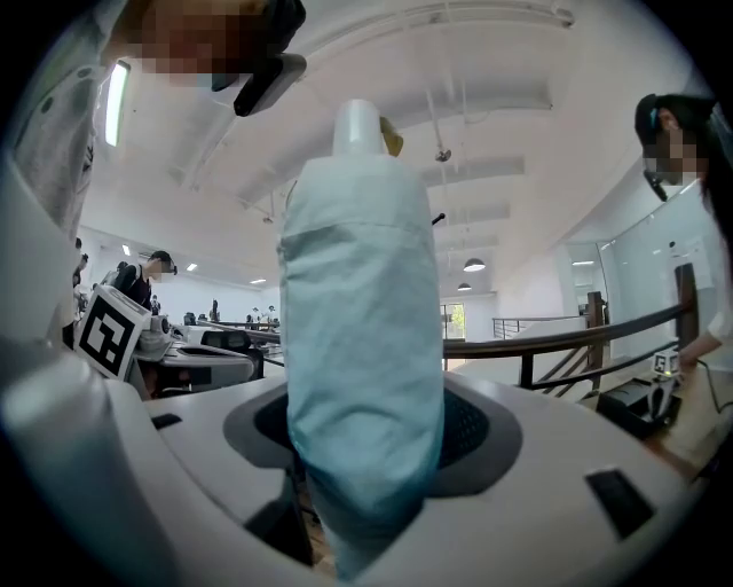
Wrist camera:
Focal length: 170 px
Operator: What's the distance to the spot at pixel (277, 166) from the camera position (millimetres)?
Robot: Its depth is about 2490 mm.
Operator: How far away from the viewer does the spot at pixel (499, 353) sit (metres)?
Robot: It's about 0.674 m away.
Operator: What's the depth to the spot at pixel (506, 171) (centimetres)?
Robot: Close to 242.1 cm.
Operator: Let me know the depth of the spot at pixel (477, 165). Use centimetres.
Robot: About 248.1 cm from the camera.
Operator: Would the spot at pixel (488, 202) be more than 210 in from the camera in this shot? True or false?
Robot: False.
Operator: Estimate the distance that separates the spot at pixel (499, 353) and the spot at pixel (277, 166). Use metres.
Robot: ~3.790 m
